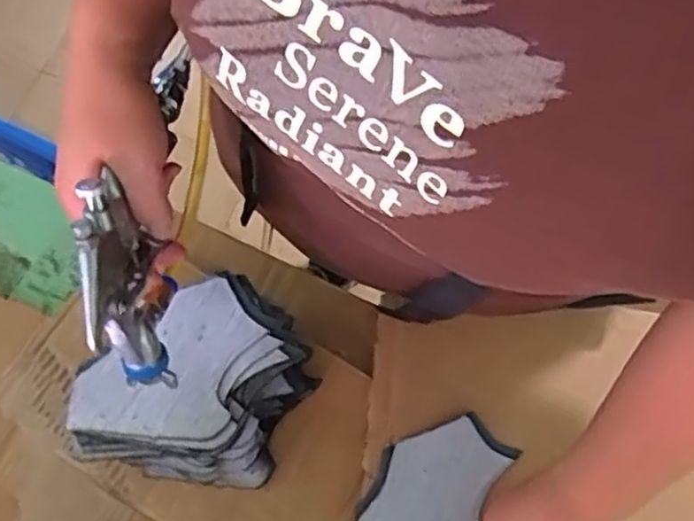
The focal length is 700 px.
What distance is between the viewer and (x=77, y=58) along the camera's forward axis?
38.3cm

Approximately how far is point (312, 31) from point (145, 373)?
0.250 meters

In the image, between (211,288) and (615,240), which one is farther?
(211,288)

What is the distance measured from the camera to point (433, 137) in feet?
0.845

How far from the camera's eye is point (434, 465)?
0.543 metres

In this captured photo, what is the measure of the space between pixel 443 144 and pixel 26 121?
4.531 feet

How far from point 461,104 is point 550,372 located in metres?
0.386

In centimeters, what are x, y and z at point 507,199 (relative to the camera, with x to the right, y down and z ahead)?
(6.0, -2.3, 26.0)

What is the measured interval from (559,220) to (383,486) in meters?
0.343

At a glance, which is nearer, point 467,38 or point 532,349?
point 467,38

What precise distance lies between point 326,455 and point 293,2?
0.378 metres

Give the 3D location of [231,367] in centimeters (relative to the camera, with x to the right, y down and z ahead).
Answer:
(-7.8, 7.2, 48.0)

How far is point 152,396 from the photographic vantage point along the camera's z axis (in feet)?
1.529

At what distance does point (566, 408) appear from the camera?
1.858 feet

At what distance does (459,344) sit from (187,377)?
230mm

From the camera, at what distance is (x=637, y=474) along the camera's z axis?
0.427 meters

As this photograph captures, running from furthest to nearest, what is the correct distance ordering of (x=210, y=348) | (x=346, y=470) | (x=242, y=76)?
1. (x=346, y=470)
2. (x=210, y=348)
3. (x=242, y=76)

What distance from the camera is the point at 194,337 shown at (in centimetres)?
48.3

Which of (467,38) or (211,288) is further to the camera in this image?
(211,288)

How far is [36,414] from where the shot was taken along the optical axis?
1.832 feet

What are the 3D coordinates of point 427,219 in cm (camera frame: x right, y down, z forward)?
(3.3, -1.7, 28.5)

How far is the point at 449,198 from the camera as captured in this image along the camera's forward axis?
0.272 meters

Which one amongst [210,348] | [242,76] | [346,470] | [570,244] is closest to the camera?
[570,244]
